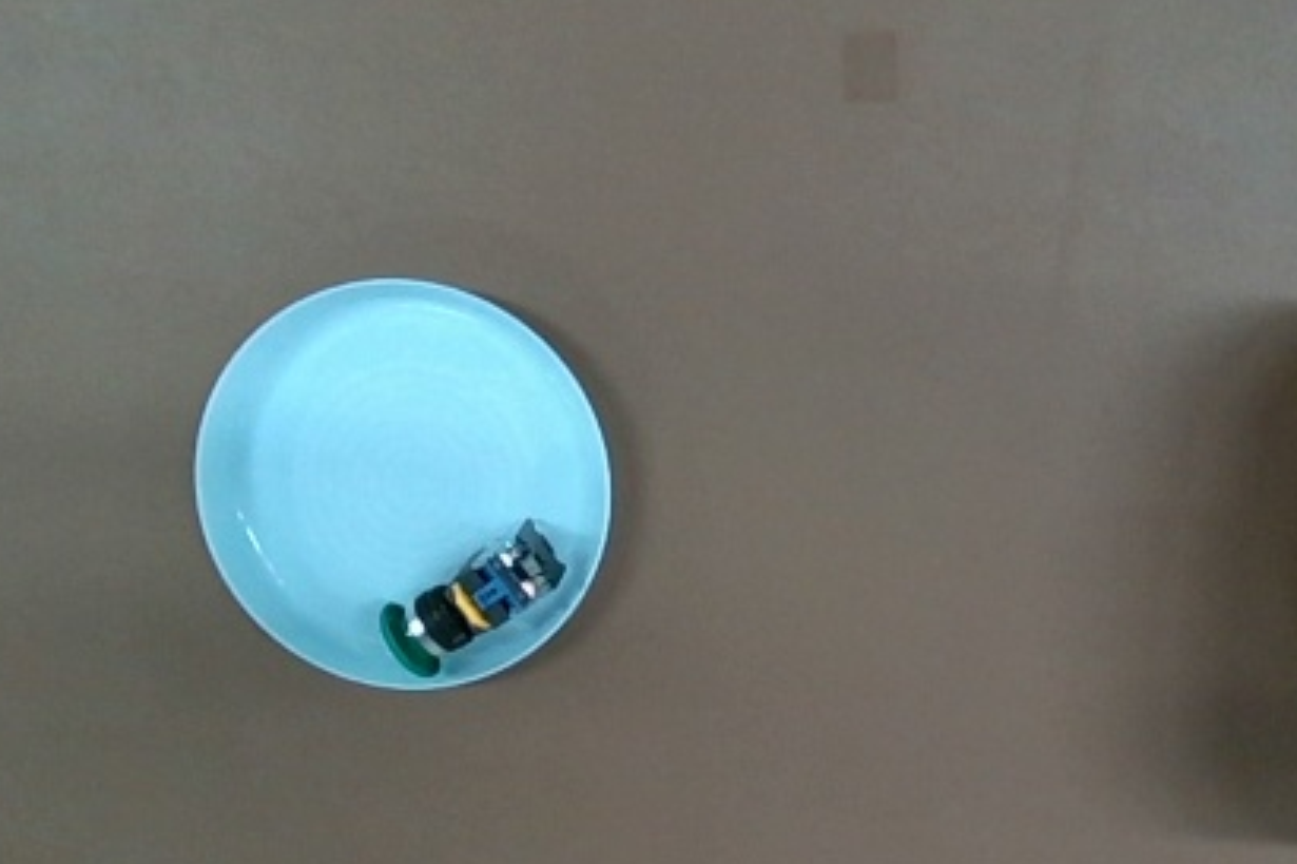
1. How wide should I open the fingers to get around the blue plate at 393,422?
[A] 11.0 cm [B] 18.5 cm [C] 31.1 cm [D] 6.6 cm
[B] 18.5 cm
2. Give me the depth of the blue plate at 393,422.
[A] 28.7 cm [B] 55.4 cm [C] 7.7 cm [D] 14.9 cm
[B] 55.4 cm
